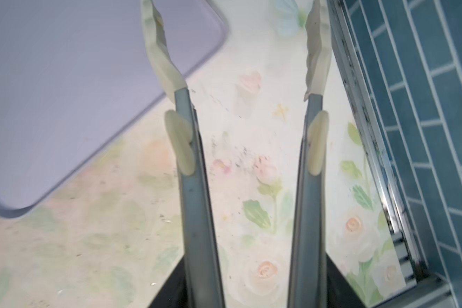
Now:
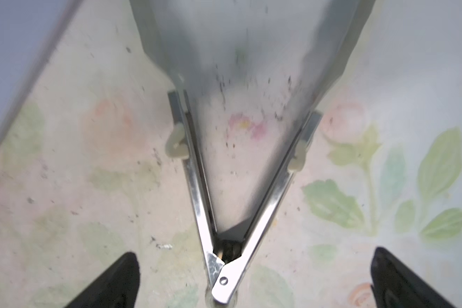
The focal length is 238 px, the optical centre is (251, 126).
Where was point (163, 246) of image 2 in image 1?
[166, 220]
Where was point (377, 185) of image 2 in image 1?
[278, 208]
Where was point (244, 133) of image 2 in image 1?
[220, 169]
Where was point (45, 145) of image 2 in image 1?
[120, 155]
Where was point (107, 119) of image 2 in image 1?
[156, 149]
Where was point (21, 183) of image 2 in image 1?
[101, 172]
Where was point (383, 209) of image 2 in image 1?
[280, 221]
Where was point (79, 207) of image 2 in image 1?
[127, 190]
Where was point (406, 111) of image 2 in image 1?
[295, 174]
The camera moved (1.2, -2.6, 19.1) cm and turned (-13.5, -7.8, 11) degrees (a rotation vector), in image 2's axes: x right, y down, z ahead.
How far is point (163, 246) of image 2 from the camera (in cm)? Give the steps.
In image 1: (166, 220)
Lens distortion: small, but non-square pixels can throw off triangulation
Estimated depth ~ 17.6 cm
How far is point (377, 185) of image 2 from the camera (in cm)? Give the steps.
In image 1: (278, 208)
Lens distortion: small, but non-square pixels can throw off triangulation
Estimated depth ~ 17.6 cm
